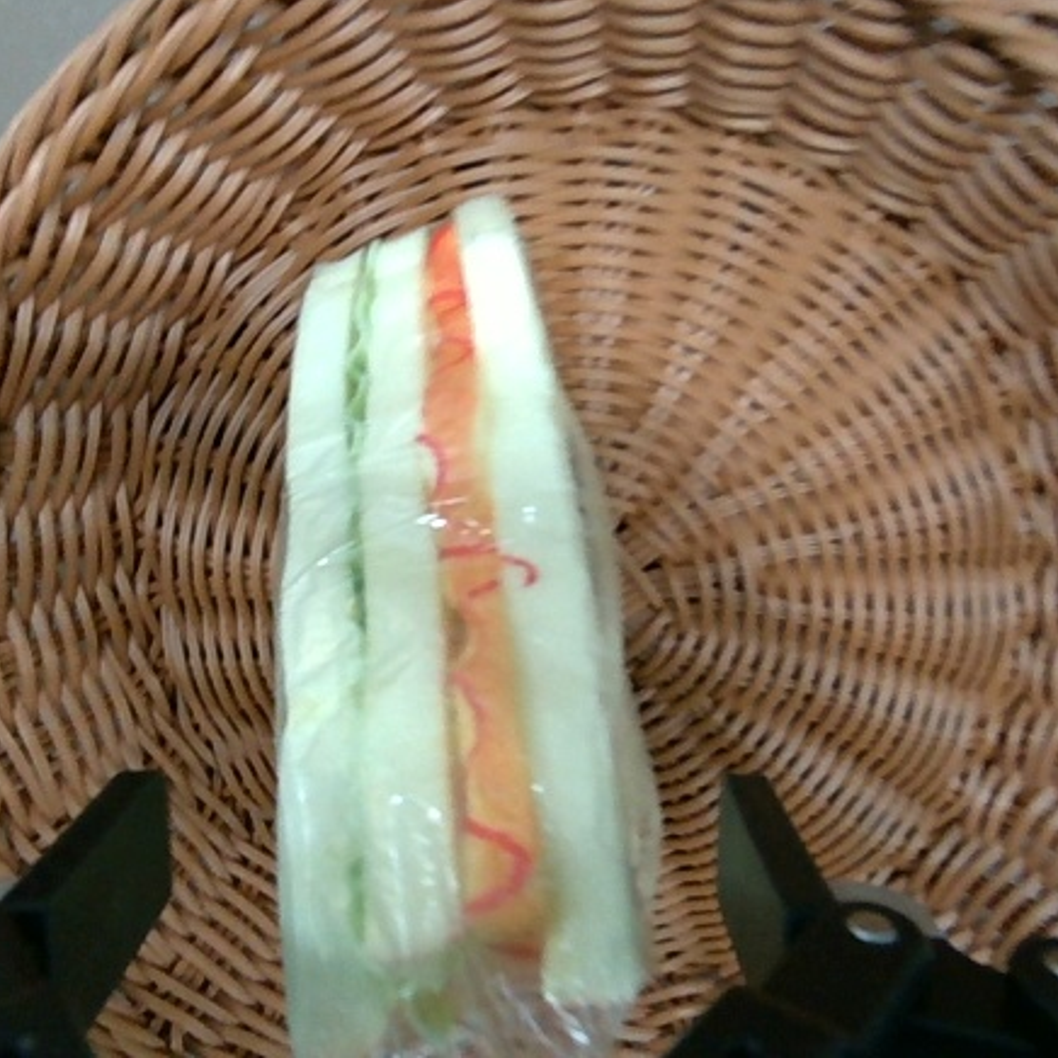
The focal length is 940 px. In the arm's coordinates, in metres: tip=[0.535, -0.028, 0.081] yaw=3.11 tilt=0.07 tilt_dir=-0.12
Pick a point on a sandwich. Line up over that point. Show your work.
Sandwich: pixel (454, 670)
Spot straight below the gripper: (451, 789)
Error right in the picture: about 0.005 m
Error up in the picture: about 0.030 m
Picture right, in the arm's axes = (cos(yaw), sin(yaw)) = (cos(3.11), sin(3.11)) = (-1.000, 0.032)
Picture up, in the arm's axes = (-sin(yaw), cos(yaw)) = (-0.032, -1.000)
Move = error right * picture right + error up * picture up = 0.005 * (-1.000, 0.032) + 0.030 * (-0.032, -1.000) = (-0.006, -0.030) m
Target = tip + move = (0.535, -0.028) + (-0.006, -0.030) = (0.529, -0.058) m
Length of the move = sqrt((-0.006)^2 + (-0.030)^2) = 0.031 m
Already lined up (within 0.02 m)? 0.031 >= 0.02, so no
